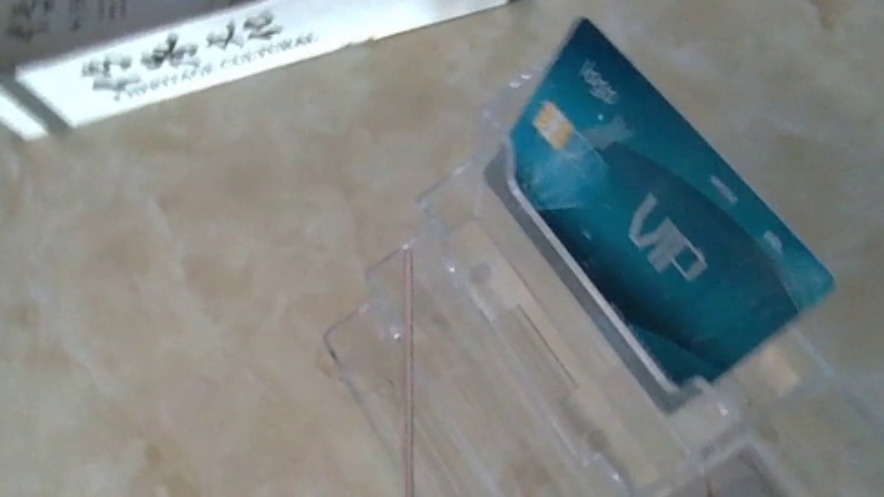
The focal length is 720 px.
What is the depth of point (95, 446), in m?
0.29
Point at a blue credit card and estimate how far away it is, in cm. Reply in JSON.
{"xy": [701, 270], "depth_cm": 16.1}
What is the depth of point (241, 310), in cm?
29.1
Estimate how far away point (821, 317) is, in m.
0.24
